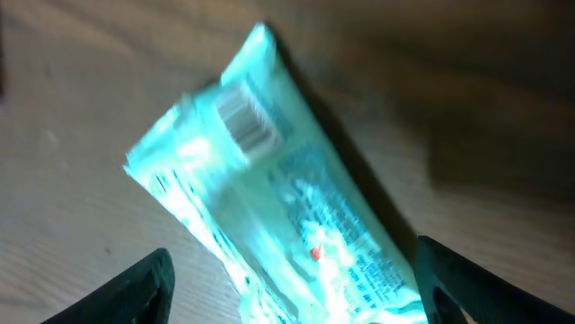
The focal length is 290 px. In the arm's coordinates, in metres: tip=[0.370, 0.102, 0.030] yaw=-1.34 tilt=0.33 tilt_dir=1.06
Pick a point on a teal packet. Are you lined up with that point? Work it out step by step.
Teal packet: pixel (234, 160)
Going straight down, the gripper lands at: (294, 245)
Gap right in the image ≈ -0.023 m
Gap up in the image ≈ 0.031 m
Image right, in the arm's axes = (cos(yaw), sin(yaw)) = (cos(-1.34), sin(-1.34)) = (0.229, -0.973)
Image up, in the arm's axes = (-sin(yaw), cos(yaw)) = (0.973, 0.229)
Move = gap right · image right + gap up · image up = -0.023 · (0.229, -0.973) + 0.031 · (0.973, 0.229) = (0.025, 0.029) m
Goal = tip + move = (0.370, 0.102) + (0.025, 0.029) = (0.395, 0.131) m
Distance to move = √(0.025² + 0.029²) = 0.038 m
Lined up (within 0.02 m)? 0.038 ≥ 0.02, so no
